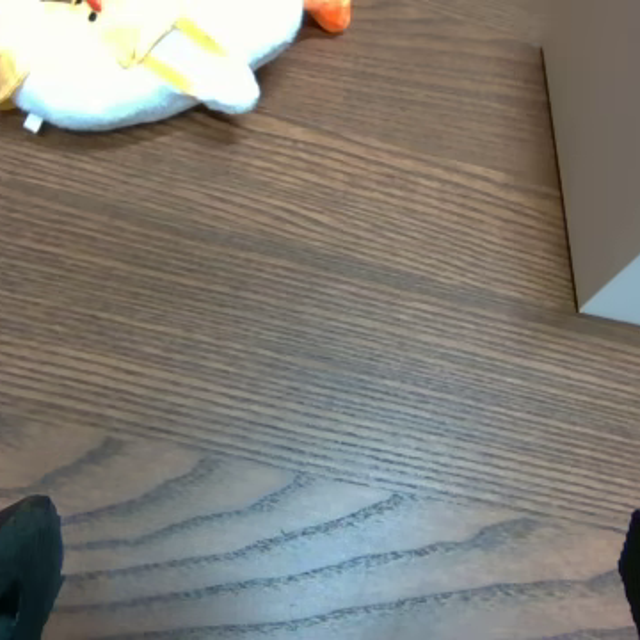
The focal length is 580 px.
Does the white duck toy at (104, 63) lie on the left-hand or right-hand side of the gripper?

Left.

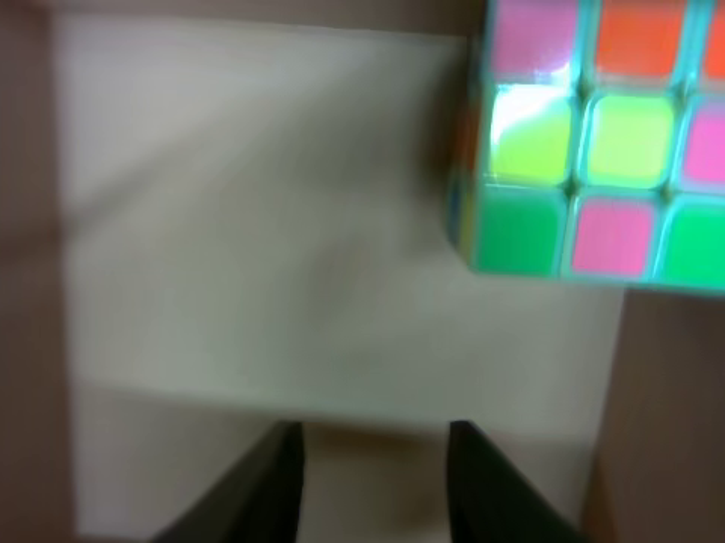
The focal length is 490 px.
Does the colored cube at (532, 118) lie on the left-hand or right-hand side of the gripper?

Right.

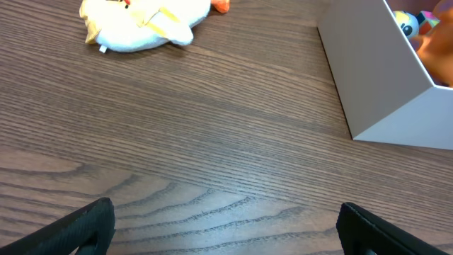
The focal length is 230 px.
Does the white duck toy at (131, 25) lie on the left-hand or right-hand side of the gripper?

Left.

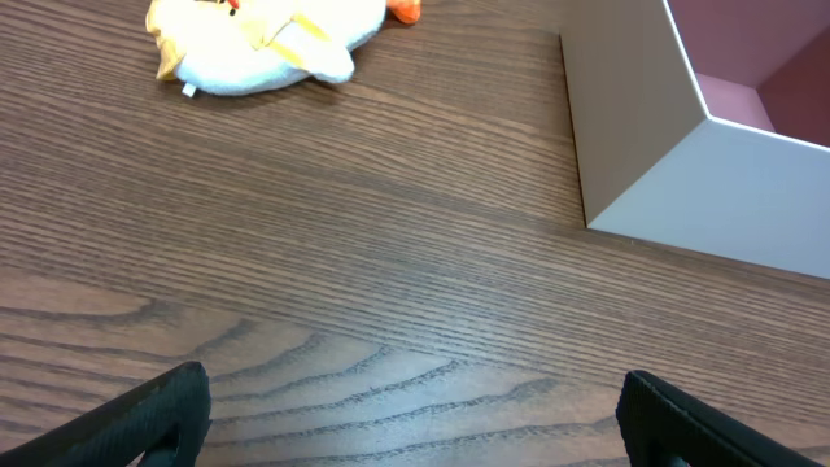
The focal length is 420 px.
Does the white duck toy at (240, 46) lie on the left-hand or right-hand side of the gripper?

Left.

